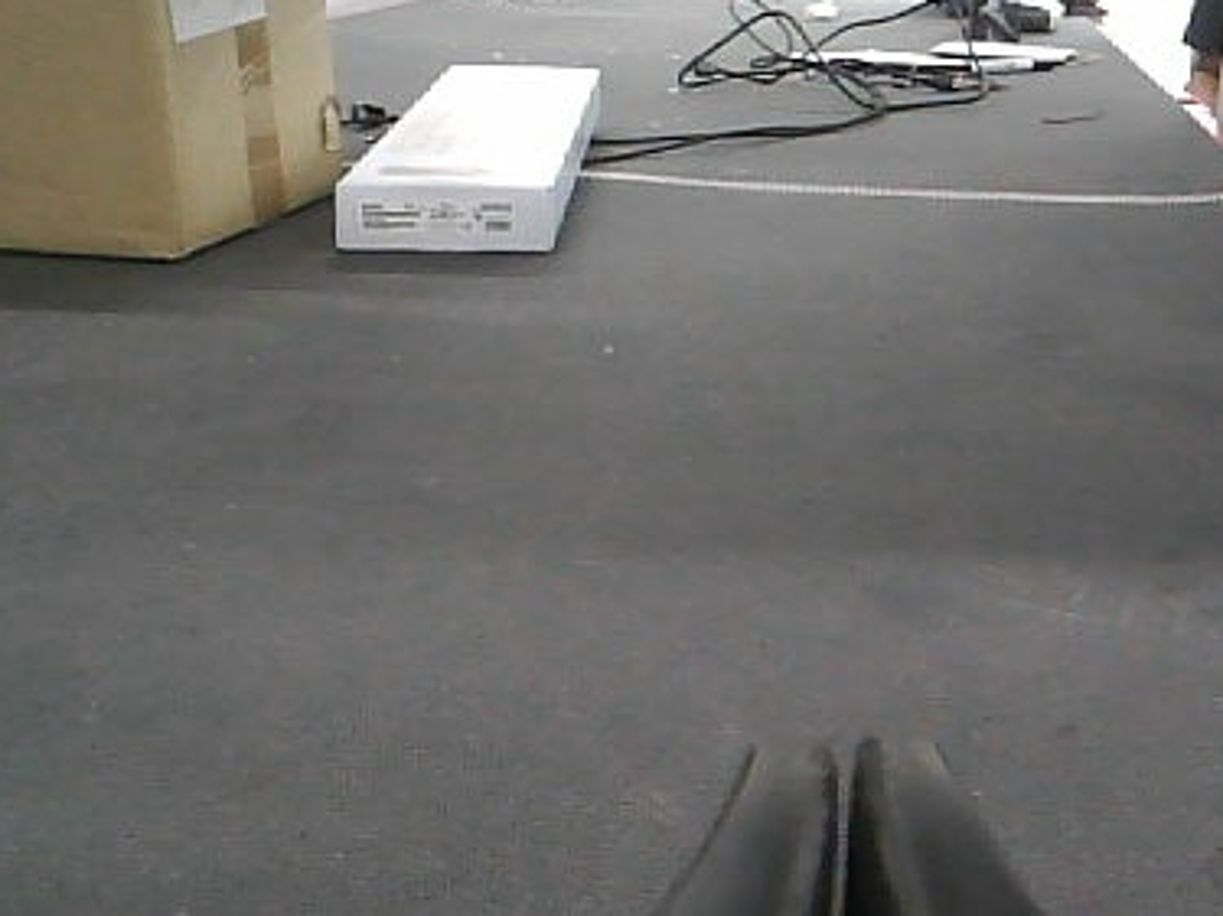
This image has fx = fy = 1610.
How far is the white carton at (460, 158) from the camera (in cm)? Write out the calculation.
True size ≈ 14.9 cm
Opposite edges: (363, 158), (582, 158)
Apparent size = 582 - 363 = 219 px
Distance from the camera = focal length * true size / apparent size = 1610 * 14.9 / 219 = 109.5 cm
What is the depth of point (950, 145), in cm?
151.0
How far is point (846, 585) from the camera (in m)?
0.59
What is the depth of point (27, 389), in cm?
77.1
